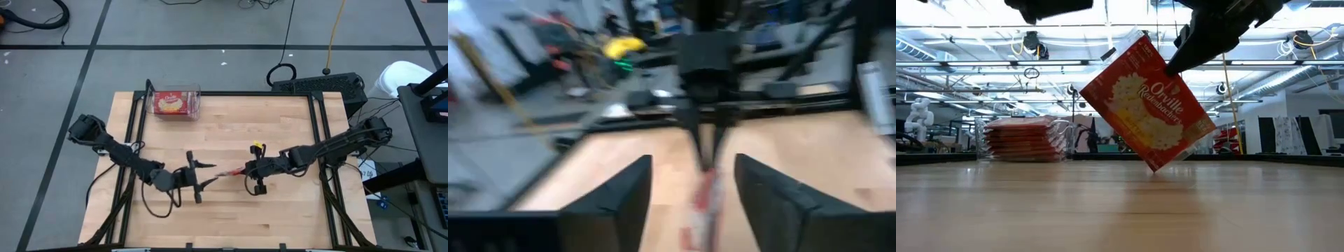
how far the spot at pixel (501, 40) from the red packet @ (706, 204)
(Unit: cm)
531.6 centimetres
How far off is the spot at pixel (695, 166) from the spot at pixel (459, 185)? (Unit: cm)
296.4 centimetres
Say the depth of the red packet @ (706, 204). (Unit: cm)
18.9 centimetres
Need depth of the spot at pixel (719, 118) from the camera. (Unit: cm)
23.3 centimetres
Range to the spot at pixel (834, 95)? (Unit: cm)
54.7 centimetres
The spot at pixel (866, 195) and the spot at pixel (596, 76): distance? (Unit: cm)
470.4 centimetres
